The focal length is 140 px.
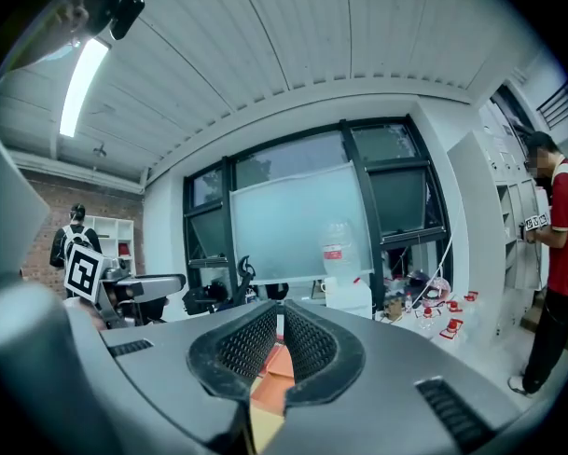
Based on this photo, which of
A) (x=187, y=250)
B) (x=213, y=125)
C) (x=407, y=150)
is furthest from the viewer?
(x=187, y=250)

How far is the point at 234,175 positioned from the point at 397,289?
2.683 meters

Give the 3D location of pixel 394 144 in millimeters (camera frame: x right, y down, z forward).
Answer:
(1344, -1026, 1309)

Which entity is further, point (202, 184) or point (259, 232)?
point (202, 184)

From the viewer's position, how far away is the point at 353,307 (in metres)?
0.789

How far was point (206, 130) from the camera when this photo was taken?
61.19 inches

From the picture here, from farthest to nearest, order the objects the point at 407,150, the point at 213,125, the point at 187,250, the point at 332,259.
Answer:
the point at 187,250 > the point at 213,125 > the point at 407,150 > the point at 332,259

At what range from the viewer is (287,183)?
5.335 ft

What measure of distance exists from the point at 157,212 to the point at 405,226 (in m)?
3.497

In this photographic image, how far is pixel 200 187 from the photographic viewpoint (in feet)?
6.725

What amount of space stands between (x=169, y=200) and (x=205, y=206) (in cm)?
63.7

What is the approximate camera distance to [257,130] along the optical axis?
1.489 meters

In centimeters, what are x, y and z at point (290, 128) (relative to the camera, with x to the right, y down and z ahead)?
(7.7, -120.7, 151.3)

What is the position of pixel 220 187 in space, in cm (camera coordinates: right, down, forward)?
(-91.4, -57.5, 190.3)

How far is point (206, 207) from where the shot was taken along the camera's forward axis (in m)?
1.847

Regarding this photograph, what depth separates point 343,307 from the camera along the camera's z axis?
80.6 centimetres

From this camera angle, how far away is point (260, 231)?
167.9 centimetres

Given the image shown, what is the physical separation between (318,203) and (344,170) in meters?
0.496

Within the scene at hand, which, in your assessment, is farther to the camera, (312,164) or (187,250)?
(187,250)

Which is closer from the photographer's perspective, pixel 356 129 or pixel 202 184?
pixel 356 129

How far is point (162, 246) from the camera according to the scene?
175.9 cm

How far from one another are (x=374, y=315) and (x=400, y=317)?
0.798 feet

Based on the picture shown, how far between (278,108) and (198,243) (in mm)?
2122
